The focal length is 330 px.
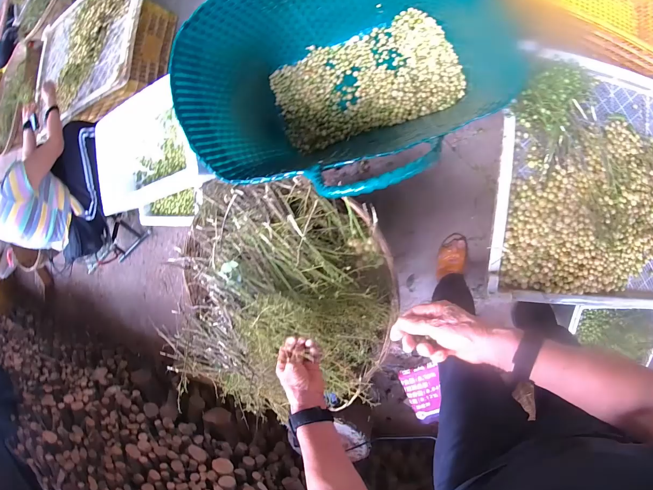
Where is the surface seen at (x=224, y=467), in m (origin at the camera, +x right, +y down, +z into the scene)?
(-0.421, 0.797, 0.980)

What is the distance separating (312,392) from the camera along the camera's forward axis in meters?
0.486

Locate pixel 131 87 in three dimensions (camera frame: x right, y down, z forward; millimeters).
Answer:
(-777, -580, 1003)

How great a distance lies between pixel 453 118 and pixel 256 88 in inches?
23.44

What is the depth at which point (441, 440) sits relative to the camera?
0.465m

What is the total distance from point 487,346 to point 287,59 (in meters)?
0.989

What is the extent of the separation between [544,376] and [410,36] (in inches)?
38.69

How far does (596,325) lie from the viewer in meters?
0.781

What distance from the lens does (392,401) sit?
45.26 inches

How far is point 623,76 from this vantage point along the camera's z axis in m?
0.468

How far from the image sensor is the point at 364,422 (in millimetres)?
956

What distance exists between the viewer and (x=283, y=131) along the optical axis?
1.020 metres

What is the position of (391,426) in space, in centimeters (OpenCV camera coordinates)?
(21.4, 67.5, 108.6)

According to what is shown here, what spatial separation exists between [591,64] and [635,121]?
0.584ft

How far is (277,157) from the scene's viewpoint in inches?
36.04

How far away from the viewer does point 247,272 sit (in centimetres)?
70.5
